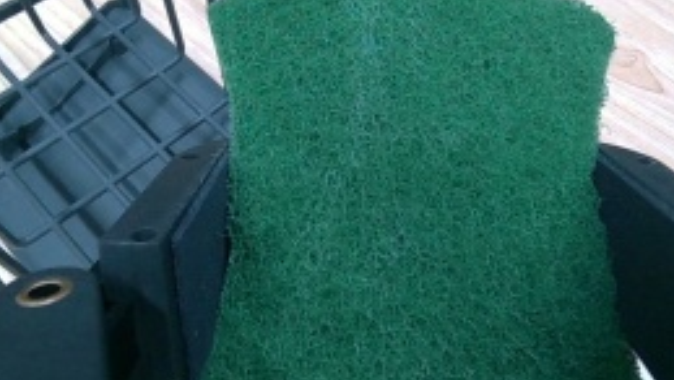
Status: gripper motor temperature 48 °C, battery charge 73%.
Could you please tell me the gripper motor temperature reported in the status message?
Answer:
48 °C
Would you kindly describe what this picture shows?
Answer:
A rough green pad sits between two dark gripper jaws, with a dark wire basket to the left and a pale wood-grain surface behind.
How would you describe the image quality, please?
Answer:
Slightly soft and low-resolution
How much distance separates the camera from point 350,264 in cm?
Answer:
8.0 centimetres
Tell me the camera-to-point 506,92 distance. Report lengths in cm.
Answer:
8.5 centimetres
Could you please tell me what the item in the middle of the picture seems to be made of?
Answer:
It seems to be made of coarse, tangled synthetic fibres, like a scouring pad.
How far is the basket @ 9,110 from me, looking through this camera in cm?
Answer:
21.9 centimetres
